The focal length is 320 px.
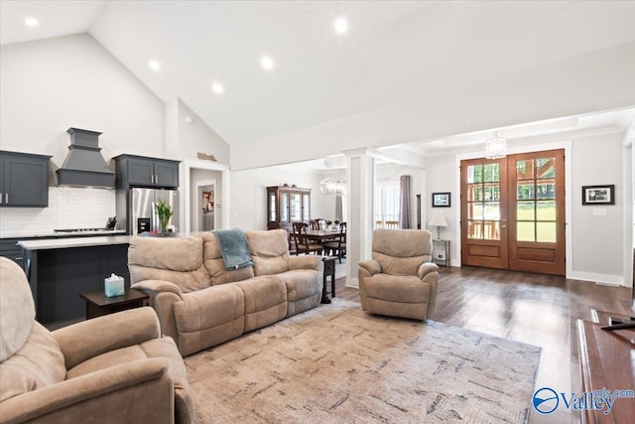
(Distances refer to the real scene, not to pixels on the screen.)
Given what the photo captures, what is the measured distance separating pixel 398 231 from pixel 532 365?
6.34ft

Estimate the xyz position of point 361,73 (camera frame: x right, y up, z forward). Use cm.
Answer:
(59, 184, 423)

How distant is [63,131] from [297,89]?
4125mm

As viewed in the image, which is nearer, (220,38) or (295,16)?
(295,16)

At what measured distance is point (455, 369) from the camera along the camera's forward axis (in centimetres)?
241

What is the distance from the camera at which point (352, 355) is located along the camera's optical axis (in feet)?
8.63

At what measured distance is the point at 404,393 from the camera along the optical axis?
2.09 m

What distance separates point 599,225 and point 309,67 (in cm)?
533

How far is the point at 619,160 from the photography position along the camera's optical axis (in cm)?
504

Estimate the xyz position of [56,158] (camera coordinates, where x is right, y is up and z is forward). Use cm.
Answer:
(-442, 90, 535)

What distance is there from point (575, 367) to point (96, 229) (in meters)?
6.81

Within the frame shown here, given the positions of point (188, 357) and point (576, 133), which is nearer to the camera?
point (188, 357)

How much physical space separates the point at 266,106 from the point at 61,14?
129 inches

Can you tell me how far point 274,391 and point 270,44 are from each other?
164 inches

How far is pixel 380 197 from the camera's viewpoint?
9352 millimetres

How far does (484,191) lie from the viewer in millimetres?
6469

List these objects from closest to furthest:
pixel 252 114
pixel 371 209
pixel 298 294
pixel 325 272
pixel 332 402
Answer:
pixel 332 402 → pixel 298 294 → pixel 325 272 → pixel 371 209 → pixel 252 114

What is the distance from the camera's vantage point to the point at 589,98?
3.19 metres

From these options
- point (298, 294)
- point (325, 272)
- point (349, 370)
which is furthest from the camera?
point (325, 272)

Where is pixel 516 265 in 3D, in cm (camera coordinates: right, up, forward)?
(384, -103, 612)

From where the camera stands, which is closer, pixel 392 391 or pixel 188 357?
pixel 392 391

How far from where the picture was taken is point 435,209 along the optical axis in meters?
7.14

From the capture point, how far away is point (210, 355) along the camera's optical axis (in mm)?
2664
